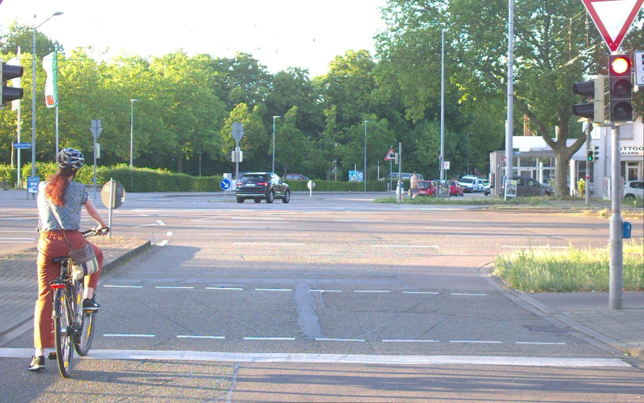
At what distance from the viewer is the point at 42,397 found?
8181mm

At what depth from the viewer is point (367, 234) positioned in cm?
2866

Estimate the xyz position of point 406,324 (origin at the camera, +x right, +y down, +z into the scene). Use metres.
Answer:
(0.96, 1.41, 12.83)

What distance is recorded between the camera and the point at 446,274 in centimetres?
1924

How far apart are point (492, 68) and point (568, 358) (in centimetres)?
6029

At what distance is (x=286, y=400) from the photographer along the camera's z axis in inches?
328

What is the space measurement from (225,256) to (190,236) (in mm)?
5663

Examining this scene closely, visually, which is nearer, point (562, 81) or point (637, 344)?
point (637, 344)

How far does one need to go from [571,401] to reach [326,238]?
18336 millimetres

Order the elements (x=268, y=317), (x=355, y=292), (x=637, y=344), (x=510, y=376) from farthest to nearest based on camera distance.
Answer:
(x=355, y=292)
(x=268, y=317)
(x=637, y=344)
(x=510, y=376)

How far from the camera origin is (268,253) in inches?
897

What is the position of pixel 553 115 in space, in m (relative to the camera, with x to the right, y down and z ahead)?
(13.16, -4.61, 64.78)

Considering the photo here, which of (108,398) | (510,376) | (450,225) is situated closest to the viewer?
(108,398)

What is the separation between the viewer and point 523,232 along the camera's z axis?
98.2 feet

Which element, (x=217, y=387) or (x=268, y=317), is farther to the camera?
(x=268, y=317)

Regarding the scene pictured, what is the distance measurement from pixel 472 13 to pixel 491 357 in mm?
55406

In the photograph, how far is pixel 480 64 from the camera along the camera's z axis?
64854 mm

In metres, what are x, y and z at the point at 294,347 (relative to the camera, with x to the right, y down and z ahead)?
(-0.24, 1.42, 10.95)

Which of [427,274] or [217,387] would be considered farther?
[427,274]

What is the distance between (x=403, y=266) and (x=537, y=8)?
4581cm

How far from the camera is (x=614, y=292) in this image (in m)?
16.4

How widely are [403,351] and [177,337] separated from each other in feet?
7.39

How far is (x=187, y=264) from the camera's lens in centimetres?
1981
